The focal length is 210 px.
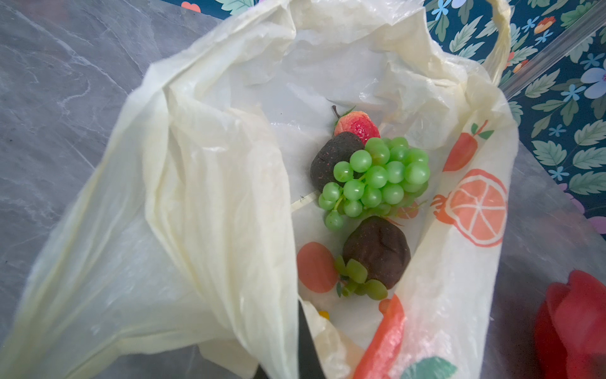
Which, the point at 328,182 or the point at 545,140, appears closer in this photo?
the point at 328,182

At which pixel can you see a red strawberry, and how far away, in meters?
(357, 123), 0.257 meters

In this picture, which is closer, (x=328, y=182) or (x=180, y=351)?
(x=180, y=351)

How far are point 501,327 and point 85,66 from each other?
1.771ft

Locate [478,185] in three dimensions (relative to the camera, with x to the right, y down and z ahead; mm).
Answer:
(108, -3, 124)

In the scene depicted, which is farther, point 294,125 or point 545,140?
point 545,140

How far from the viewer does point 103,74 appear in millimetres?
238

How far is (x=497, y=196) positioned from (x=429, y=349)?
0.095 meters

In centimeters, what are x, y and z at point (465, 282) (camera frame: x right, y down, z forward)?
(8.0, 4.1, 9.9)

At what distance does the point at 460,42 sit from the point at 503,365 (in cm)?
59.9

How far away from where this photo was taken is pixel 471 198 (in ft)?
0.393

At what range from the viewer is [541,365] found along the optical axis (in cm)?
22.3

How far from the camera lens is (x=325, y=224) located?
222 mm

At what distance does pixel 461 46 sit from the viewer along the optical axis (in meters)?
0.509

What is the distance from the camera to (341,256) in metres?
0.203

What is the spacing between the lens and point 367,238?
18.4 centimetres

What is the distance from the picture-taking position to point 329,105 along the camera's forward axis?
0.269 m

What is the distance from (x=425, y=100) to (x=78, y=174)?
322mm

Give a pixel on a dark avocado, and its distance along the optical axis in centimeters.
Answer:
[331,160], 21.5 centimeters
